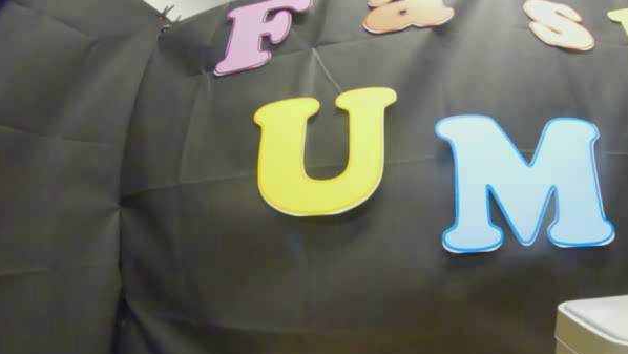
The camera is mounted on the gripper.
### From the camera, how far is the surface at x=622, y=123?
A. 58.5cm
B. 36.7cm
A.

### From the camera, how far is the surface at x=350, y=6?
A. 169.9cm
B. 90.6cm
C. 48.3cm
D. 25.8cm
B.

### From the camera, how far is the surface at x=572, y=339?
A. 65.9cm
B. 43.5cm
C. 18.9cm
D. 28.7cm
D.

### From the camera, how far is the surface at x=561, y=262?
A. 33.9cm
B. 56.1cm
B.

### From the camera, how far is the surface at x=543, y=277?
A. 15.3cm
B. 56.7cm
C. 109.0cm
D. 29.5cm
B.

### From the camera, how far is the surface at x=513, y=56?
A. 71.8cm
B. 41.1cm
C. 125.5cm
A.

